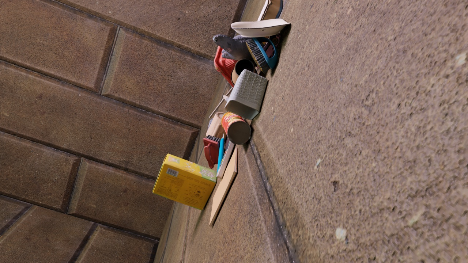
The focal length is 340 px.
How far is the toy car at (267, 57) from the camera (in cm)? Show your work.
Edge pixels: (256, 37), (273, 69)
Physical size across the line of sight ≈ 11.1 cm
Size in the image = √((273 − 256)² + (69 − 37)²) = 36 px
Distance from the camera = focal length × physical size ÷ size in the image = 340 × 11.1 ÷ 36 = 104.8 cm
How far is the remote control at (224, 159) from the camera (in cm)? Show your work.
Edge pixels: (232, 142), (218, 178)
Physical size across the line of sight ≈ 12.9 cm
Size in the image = √((232 − 218)² + (178 − 142)²) = 39 px
Distance from the camera = focal length × physical size ÷ size in the image = 340 × 12.9 ÷ 39 = 112.5 cm
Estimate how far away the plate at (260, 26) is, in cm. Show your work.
Edge pixels: (231, 28), (290, 23)
Physical size across the line of sight ≈ 17.3 cm
Size in the image = √((290 − 231)² + (28 − 23)²) = 59 px
Distance from the camera = focal length × physical size ÷ size in the image = 340 × 17.3 ÷ 59 = 99.7 cm
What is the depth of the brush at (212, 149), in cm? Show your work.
Edge pixels: (214, 136), (210, 168)
Physical size across the line of sight ≈ 12.4 cm
Size in the image = √((214 − 210)² + (168 − 136)²) = 32 px
Distance from the camera = focal length × physical size ÷ size in the image = 340 × 12.4 ÷ 32 = 131.8 cm
